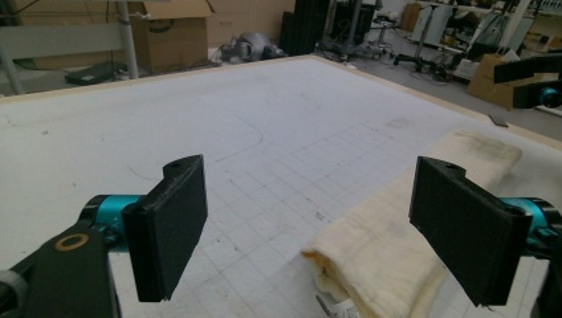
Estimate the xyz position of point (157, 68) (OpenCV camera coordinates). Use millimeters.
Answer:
(-991, -726, 2286)

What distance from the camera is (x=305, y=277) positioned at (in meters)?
0.19

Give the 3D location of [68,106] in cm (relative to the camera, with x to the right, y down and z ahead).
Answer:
(-25.4, -6.3, 34.1)

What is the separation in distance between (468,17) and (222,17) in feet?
10.81

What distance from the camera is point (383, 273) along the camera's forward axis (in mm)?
179

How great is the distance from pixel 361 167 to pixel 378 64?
352.3cm

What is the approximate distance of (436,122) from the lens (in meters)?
0.43

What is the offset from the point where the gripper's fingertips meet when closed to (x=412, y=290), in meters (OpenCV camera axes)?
(0.068, 0.071, 0.056)

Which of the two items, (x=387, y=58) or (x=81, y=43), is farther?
(x=387, y=58)

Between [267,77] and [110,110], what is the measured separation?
0.842 feet

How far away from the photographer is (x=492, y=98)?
8.883 ft

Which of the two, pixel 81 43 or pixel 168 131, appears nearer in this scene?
pixel 168 131

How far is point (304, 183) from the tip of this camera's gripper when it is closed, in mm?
157

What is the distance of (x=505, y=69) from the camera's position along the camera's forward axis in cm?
34.9

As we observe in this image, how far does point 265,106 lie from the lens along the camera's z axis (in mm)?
402

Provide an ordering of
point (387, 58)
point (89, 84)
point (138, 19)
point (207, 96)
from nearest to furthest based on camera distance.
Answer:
point (207, 96), point (89, 84), point (138, 19), point (387, 58)

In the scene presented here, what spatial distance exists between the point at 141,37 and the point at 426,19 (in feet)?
11.82

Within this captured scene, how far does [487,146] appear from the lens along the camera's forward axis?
1.091ft

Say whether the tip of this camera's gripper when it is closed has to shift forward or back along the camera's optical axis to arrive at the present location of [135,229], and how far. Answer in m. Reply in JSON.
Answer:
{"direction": "back", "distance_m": 0.048}

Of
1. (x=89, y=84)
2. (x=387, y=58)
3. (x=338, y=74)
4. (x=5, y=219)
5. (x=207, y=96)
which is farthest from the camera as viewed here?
(x=387, y=58)

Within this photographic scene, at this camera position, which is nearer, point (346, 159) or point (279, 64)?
point (346, 159)

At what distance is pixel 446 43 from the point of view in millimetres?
4117

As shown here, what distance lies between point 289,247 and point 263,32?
3.43m

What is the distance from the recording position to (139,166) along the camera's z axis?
0.26 meters

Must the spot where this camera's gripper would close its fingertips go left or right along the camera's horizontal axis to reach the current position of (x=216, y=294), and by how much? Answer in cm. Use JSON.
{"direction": "left", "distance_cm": 4.8}

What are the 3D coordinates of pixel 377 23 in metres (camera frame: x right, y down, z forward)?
(1.360, -1.932, 4.065)

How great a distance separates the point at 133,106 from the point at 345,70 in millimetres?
420
